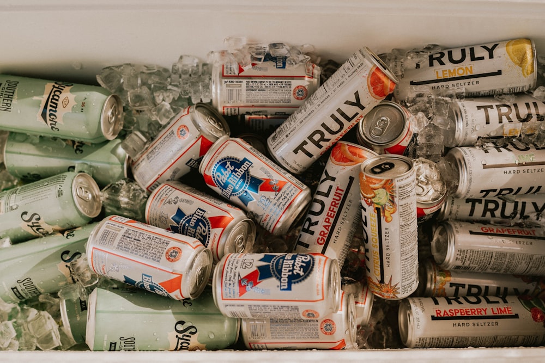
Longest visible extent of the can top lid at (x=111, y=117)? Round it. 5 centimeters.
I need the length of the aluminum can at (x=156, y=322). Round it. 15 centimeters.
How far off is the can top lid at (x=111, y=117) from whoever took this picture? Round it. 73 centimeters.
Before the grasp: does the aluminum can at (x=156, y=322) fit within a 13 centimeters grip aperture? Yes.
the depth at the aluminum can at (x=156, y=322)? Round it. 63 centimeters.
